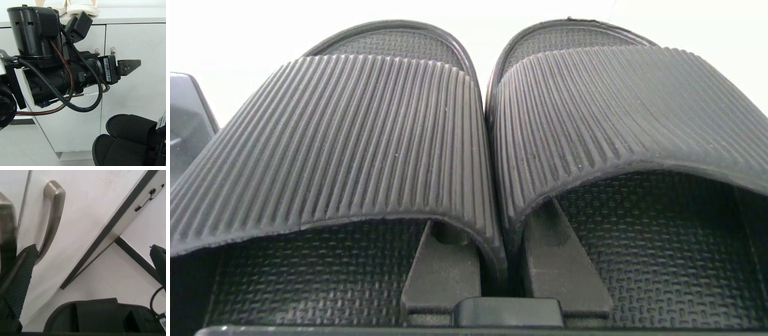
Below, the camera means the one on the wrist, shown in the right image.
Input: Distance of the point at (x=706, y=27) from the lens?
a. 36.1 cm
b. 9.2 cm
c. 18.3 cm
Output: a.
